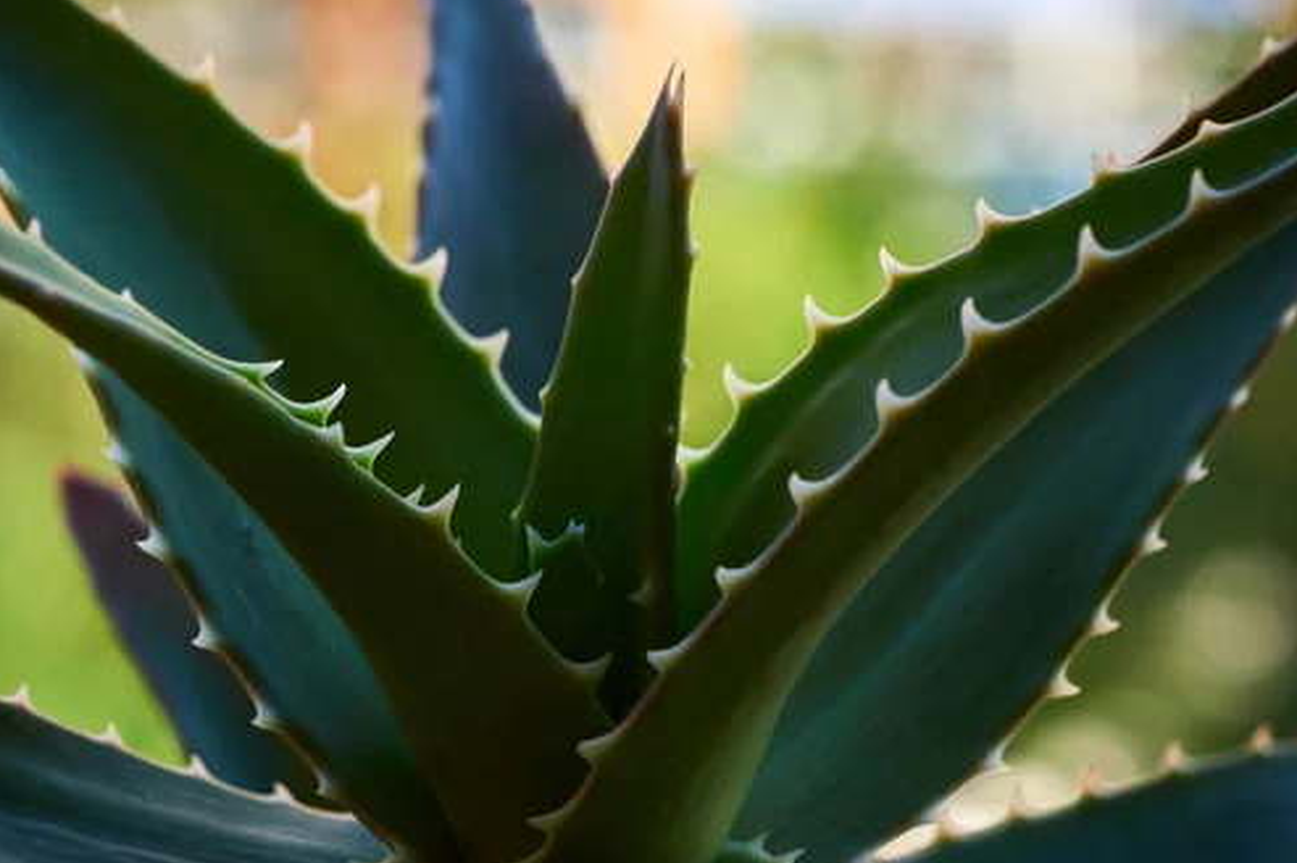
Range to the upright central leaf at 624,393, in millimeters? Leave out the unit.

494

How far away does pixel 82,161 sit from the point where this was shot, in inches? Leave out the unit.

20.8

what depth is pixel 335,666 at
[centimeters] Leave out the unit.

51.2

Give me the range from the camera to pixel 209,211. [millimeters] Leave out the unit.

527

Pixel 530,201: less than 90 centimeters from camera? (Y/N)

Y

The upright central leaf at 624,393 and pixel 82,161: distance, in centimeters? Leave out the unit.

13.1

